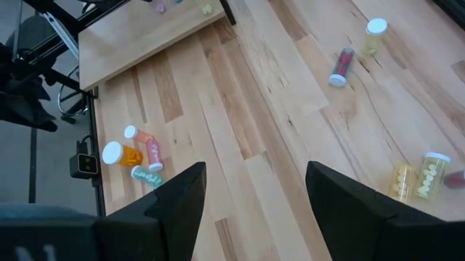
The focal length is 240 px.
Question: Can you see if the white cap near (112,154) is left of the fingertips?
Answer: yes

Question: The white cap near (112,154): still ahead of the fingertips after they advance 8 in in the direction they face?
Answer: yes

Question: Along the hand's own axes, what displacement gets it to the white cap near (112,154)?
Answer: left by 9.6 in, down by 5.5 in, forward by 12.0 in

